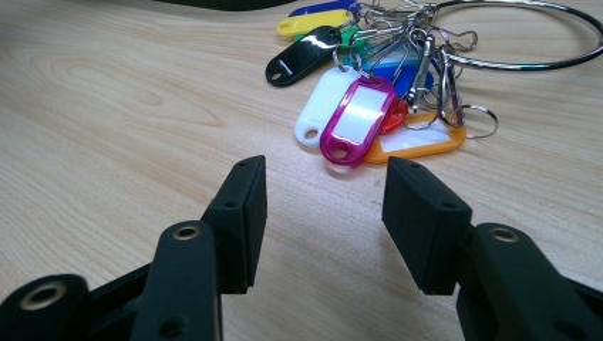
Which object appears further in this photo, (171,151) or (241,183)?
(171,151)

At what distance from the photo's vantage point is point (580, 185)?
112 millimetres

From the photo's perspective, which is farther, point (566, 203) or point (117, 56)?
point (117, 56)

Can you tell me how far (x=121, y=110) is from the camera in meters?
0.18

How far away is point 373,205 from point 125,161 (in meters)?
0.13

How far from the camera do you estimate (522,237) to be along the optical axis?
0.212 feet

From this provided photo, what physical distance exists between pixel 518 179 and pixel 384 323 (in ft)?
0.24

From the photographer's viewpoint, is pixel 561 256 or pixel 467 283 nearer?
pixel 467 283

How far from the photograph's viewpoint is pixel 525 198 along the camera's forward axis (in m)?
0.11

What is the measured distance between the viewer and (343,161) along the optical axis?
130 millimetres

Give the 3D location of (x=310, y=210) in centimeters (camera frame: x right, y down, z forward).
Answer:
(0.4, 1.7, 12.6)

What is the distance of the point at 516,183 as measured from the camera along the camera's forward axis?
0.12 m

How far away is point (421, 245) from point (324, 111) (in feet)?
0.28

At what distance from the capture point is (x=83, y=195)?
15.2 cm

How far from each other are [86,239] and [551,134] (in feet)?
0.67

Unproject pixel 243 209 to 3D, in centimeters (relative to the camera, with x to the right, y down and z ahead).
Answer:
(-1.3, 0.9, 7.2)

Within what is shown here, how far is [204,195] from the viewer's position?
0.456ft
